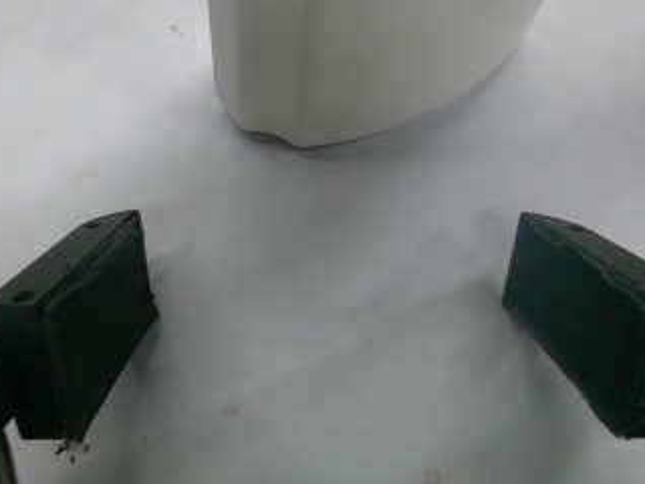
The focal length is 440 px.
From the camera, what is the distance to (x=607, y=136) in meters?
0.130

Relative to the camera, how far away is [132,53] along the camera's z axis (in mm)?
132

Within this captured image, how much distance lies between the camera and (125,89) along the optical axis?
0.413 feet

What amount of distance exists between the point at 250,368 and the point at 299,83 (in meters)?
0.065

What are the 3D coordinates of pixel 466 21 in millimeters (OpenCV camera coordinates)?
(34, -52, 104)

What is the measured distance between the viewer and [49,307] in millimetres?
60

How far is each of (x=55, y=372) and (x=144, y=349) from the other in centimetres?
3.6

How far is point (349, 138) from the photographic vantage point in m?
0.121

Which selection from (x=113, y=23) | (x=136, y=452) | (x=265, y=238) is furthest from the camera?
(x=113, y=23)

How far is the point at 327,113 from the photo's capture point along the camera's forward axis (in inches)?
4.30

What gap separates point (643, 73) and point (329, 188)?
0.109 m

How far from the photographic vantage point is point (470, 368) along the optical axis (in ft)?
0.329

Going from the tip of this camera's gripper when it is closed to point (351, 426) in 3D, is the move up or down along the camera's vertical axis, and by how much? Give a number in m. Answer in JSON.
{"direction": "down", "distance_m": 0.037}

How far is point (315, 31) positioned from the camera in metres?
0.086

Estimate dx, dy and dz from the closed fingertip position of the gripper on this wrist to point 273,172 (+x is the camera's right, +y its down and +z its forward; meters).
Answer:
(-0.018, -0.021, 0.006)

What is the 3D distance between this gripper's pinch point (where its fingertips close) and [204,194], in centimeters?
3.8

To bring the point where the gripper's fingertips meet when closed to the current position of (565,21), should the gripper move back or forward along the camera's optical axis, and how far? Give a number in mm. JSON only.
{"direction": "forward", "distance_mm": 37}

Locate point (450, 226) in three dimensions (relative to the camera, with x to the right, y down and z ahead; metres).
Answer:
(0.033, -0.004, 0.115)

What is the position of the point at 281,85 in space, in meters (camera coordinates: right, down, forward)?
(-0.010, -0.036, 0.101)

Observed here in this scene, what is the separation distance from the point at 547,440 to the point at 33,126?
15.1cm

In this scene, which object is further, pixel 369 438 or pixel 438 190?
pixel 438 190

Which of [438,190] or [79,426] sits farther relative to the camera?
[438,190]

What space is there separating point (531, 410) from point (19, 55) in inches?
6.71

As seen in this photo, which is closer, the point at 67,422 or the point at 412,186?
the point at 67,422

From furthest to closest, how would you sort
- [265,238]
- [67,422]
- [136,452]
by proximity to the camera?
[265,238]
[136,452]
[67,422]

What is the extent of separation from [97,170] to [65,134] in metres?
0.016

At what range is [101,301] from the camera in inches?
2.81
